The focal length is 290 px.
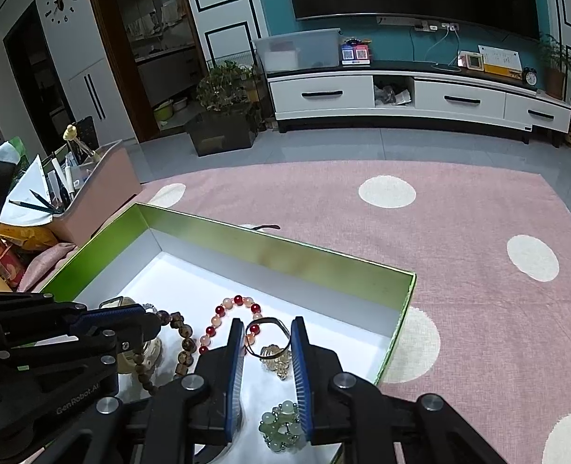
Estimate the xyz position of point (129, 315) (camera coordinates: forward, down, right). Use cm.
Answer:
(15.4, 5.1, -9.6)

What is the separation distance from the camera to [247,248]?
217 mm

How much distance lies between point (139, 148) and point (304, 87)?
1.609m

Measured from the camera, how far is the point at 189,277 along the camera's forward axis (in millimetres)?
278

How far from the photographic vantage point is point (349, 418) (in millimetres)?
61

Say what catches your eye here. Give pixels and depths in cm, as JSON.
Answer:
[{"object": "box", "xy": [283, 254], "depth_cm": 19.7}]

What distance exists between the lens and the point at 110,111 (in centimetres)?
219.5

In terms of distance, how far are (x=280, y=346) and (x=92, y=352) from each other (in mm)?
137

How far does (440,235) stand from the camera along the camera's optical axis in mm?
268

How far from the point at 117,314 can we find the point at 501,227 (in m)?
0.367

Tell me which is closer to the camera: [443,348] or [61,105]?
[443,348]

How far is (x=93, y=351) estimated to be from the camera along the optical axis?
0.106m

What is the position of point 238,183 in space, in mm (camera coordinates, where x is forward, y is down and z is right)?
(409, -71, -67)

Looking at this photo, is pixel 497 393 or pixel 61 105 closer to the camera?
pixel 497 393

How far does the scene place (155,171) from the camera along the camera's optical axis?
1712mm

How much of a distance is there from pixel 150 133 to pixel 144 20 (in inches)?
84.44

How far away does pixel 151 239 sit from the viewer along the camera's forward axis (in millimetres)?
303

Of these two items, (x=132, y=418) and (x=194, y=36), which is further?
(x=194, y=36)
